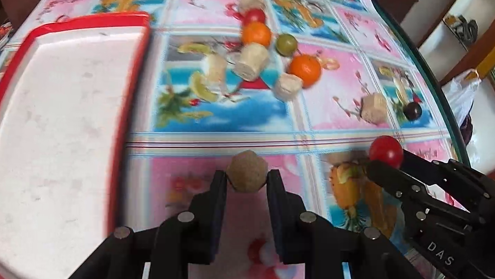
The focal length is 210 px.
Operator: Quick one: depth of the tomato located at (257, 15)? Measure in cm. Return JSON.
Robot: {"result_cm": 22.8}
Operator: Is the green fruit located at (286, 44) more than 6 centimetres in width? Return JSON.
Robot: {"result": false}
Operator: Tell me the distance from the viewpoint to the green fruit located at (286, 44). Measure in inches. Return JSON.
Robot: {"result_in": 8.7}
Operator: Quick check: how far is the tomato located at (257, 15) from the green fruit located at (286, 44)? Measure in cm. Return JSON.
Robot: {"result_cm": 5.0}
